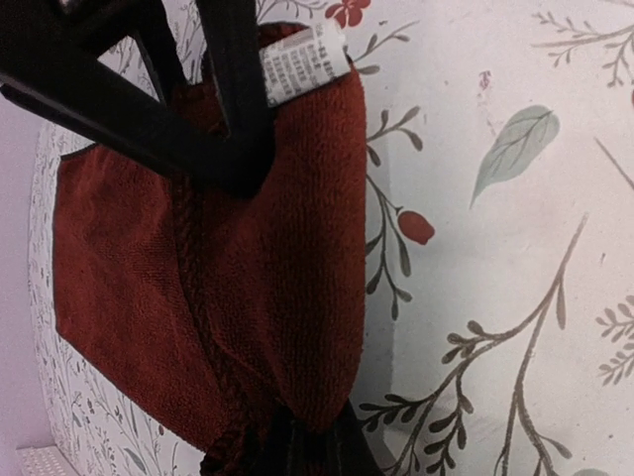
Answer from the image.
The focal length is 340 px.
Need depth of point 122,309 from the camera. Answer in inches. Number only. 6.1
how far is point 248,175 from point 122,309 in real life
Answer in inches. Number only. 4.7
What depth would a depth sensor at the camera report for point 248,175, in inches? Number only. 3.5
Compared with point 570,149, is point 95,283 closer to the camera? no
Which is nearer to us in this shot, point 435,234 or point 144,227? point 435,234
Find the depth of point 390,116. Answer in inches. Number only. 3.5
